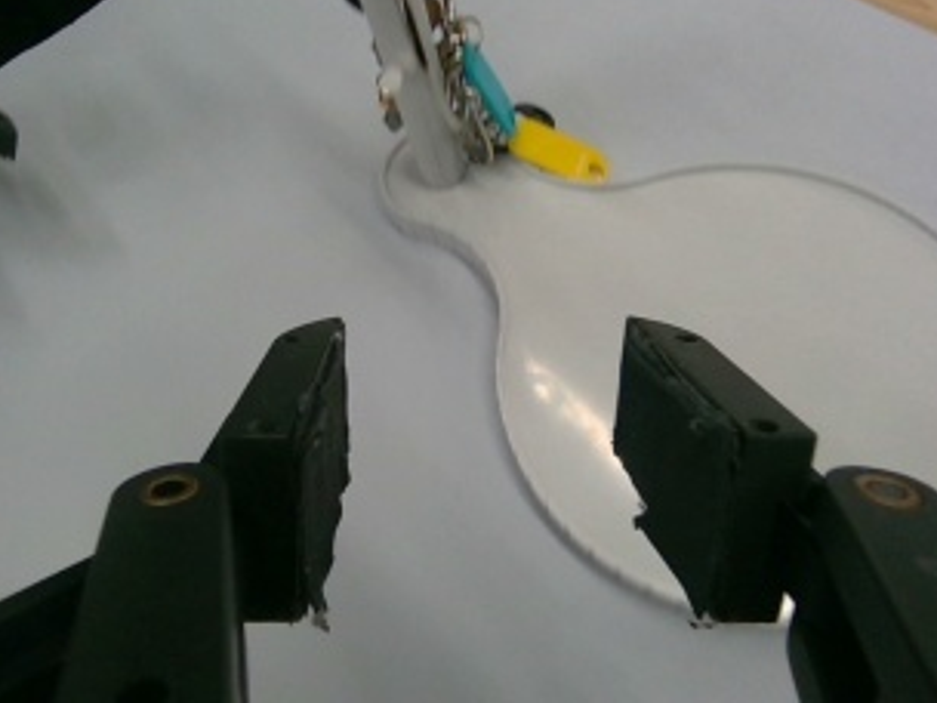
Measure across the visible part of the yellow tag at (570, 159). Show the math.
Real size ≈ 4.4 cm
Opposite edges: (515, 134), (608, 176)
Size in the image = √((608 - 515)² + (176 - 134)²) = 102 px
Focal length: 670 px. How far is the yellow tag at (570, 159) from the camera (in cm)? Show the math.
Distance from the camera = focal length × real size / size in the image = 670 × 4.4 / 102 = 28.9 cm
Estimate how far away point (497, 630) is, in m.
0.222
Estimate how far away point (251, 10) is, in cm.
39.7
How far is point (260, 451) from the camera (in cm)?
7.1
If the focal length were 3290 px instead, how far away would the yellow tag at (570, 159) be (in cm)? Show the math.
Distance from the camera = focal length × real size / size in the image = 3290 × 4.4 / 102 = 141.9 cm
